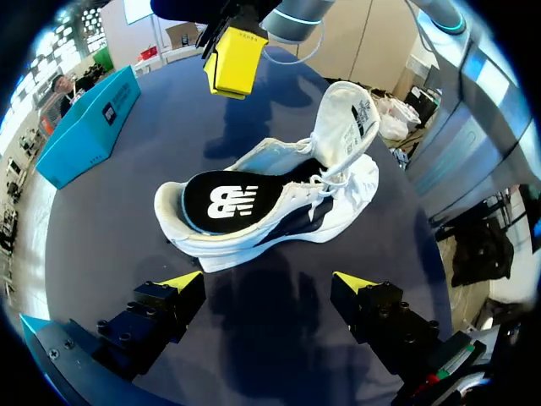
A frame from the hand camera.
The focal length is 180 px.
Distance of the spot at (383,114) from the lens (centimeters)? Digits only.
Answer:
152.8
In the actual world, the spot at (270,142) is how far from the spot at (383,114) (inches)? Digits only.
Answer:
84.2
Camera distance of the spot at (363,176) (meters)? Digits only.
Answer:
0.178
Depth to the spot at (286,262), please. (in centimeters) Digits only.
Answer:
21.9
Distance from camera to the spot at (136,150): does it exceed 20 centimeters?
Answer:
Yes.
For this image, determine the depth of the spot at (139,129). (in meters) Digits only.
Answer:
0.334
